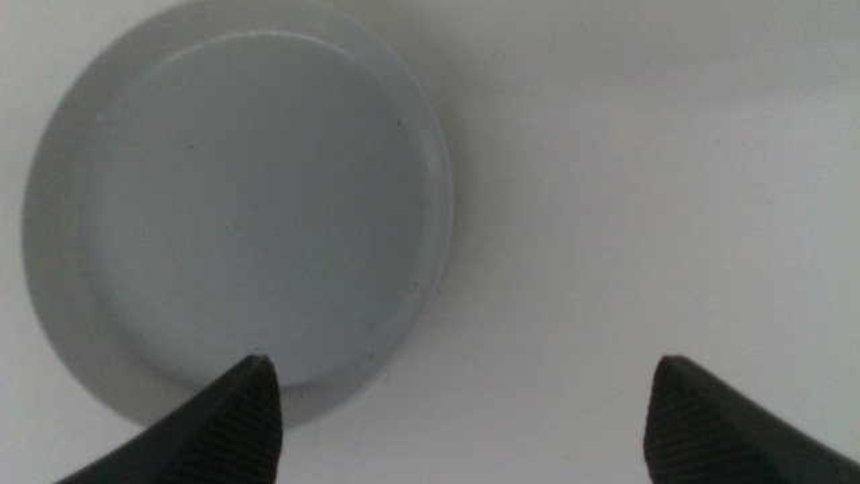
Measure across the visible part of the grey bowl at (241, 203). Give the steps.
True size ≈ 19.6 cm
Edges: (24, 206), (450, 218)
Apparent size = √((450 - 24)² + (218 - 206)²) = 426 px
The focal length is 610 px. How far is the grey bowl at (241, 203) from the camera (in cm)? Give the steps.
Depth = focal length · true size / apparent size = 610 · 19.6 / 426 = 28.1 cm
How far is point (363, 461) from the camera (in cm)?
25.4
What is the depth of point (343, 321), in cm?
25.4
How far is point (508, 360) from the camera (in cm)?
24.9
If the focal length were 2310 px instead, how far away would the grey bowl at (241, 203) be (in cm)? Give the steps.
Depth = focal length · true size / apparent size = 2310 · 19.6 / 426 = 106.3 cm
